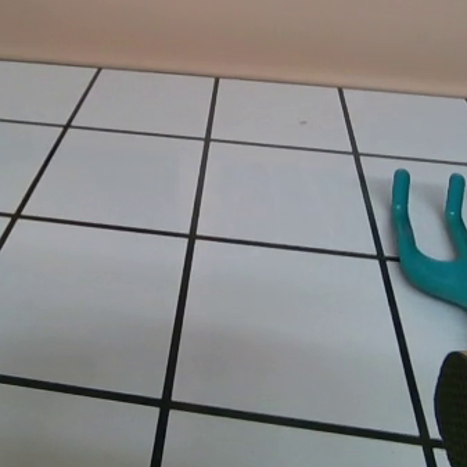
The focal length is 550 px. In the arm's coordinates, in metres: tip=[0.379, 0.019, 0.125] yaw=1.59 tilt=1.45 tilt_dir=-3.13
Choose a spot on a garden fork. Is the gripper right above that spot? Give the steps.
Garden fork: at (464, 258)
Going straight down, the gripper lands: below the picture
Gap right in the picture ≈ 0.154 m
Gap up in the picture ≈ 0.149 m
Picture right, in the arm's axes = (cos(yaw), sin(yaw)) = (cos(1.59), sin(1.59)) = (-0.019, 1.000)
Picture up, in the arm's axes = (-sin(yaw), cos(yaw)) = (-1.000, -0.019)
Move = gap right × picture right + gap up × picture up = 0.154 × (-0.019, 1.000) + 0.149 × (-1.000, -0.019) = (-0.152, 0.151) m
Target = tip + move = (0.379, 0.019) + (-0.152, 0.151) = (0.227, 0.170) m
Length of the move = √((-0.152)² + 0.151²) = 0.214 m
Lined up (within 0.02 m)? 0.214 ≥ 0.02, so no
